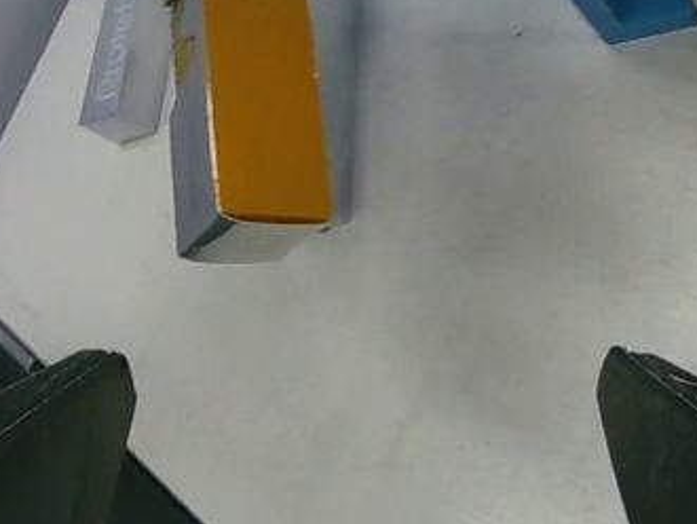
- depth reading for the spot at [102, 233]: 24.2 inches
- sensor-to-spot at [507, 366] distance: 14.8 inches
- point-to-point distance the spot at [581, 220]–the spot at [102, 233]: 14.7 inches
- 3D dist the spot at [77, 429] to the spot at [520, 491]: 10.4 inches
